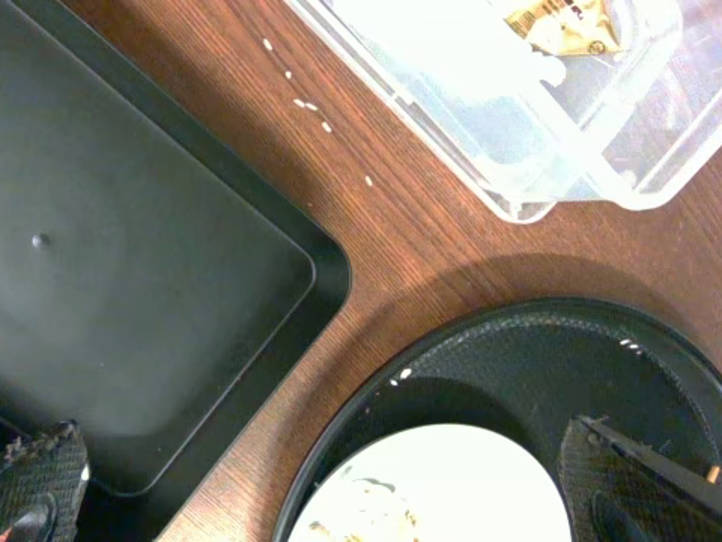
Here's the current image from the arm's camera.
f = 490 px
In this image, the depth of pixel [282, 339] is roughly 269 millimetres.
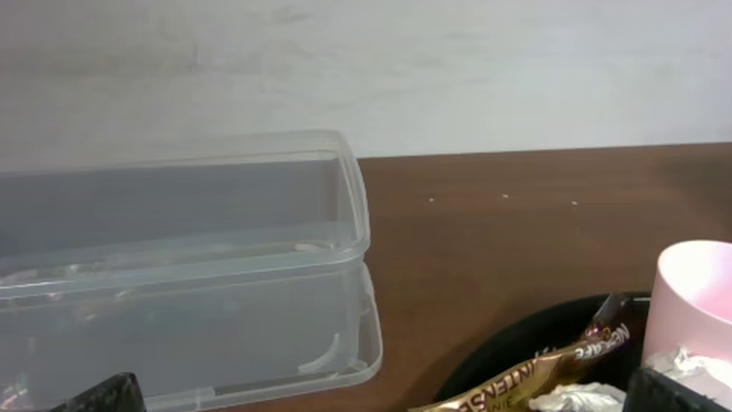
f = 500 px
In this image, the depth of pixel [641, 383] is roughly 87 millimetres.
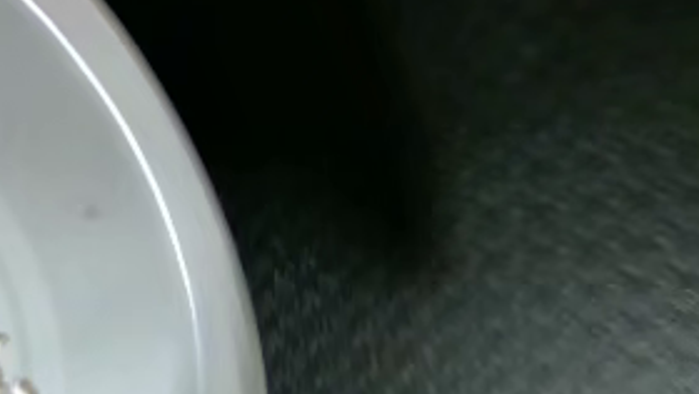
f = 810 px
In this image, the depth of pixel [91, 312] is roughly 126 millimetres.
